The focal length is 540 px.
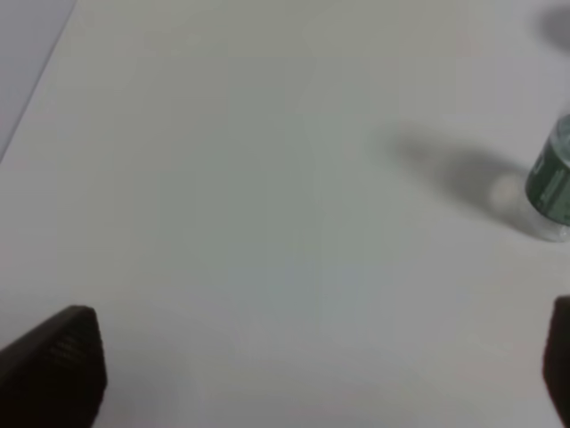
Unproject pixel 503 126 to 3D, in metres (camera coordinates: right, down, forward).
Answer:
(0.197, -0.076, 0.490)

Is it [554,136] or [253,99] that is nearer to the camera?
[554,136]

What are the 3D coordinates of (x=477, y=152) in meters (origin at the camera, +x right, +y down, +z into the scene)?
(0.169, -0.050, 0.475)

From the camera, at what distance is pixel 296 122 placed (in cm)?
50.8

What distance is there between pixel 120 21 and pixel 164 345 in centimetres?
38.2

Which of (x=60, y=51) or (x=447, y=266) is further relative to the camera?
(x=60, y=51)

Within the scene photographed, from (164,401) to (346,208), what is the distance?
20.5cm

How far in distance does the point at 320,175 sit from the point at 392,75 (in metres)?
0.140

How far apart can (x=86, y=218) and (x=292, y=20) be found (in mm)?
302

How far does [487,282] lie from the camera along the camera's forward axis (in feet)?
1.342

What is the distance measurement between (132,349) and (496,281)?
0.274m

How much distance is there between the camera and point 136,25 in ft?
1.971

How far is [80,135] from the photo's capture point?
0.516 m

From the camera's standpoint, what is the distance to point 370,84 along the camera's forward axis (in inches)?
20.82

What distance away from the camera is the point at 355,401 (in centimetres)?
36.8

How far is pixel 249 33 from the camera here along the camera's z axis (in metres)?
0.581

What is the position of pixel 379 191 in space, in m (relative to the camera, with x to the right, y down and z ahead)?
(0.081, -0.017, 0.460)

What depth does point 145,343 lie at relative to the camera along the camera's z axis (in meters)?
0.400

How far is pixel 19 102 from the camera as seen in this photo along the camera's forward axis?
0.542 meters

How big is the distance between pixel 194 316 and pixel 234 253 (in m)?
0.060
